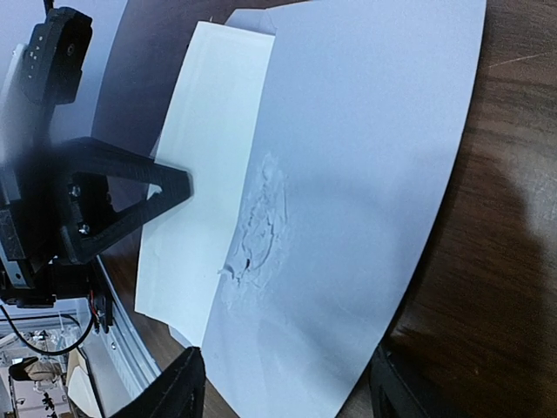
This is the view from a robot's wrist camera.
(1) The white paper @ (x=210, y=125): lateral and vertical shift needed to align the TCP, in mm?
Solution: Left: 39 mm, up: 67 mm
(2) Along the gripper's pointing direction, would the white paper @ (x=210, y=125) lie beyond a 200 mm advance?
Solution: No
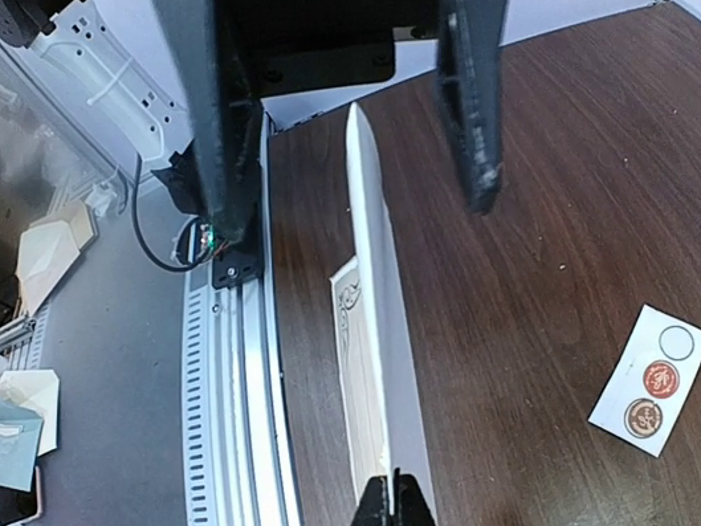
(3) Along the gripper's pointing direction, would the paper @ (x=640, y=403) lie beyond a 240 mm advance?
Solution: No
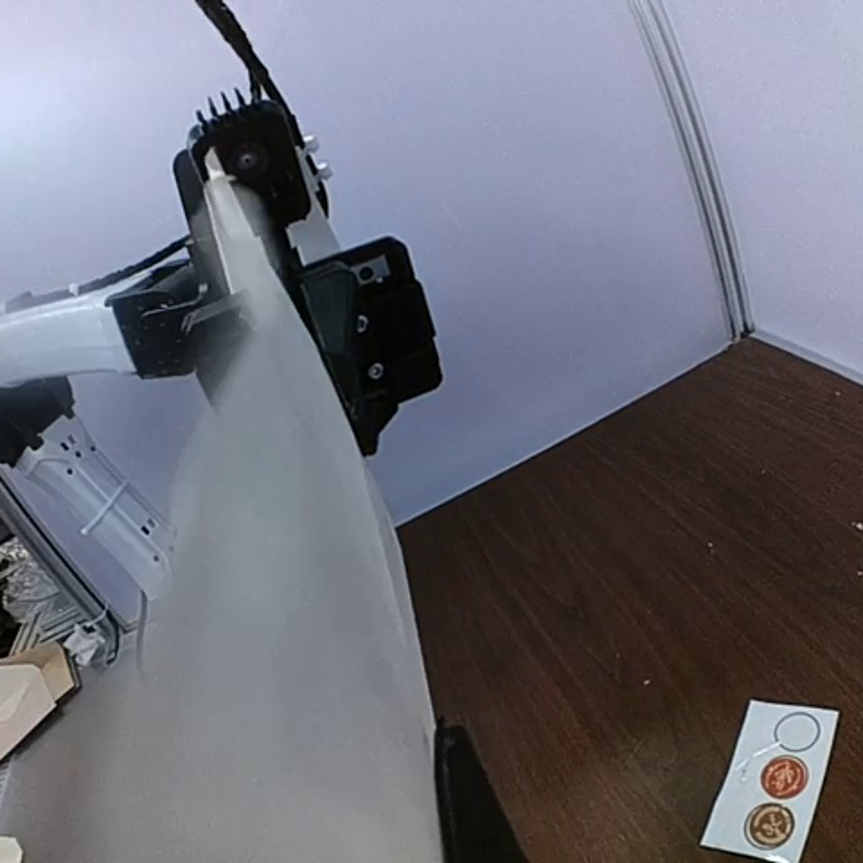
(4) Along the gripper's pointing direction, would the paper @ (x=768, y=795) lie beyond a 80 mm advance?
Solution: Yes
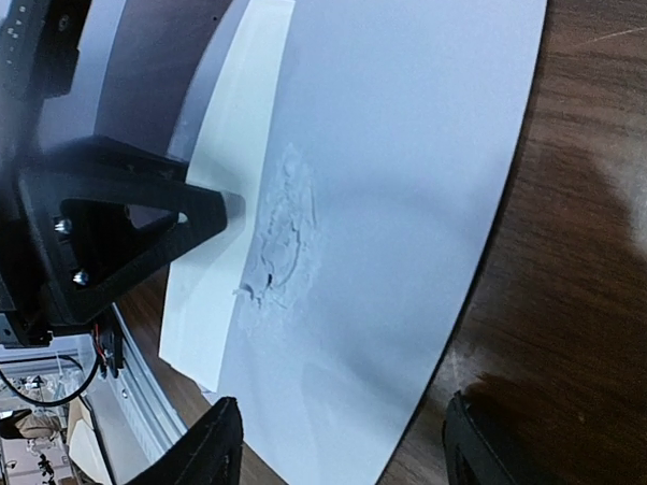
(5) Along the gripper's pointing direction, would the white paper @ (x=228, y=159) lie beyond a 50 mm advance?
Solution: Yes
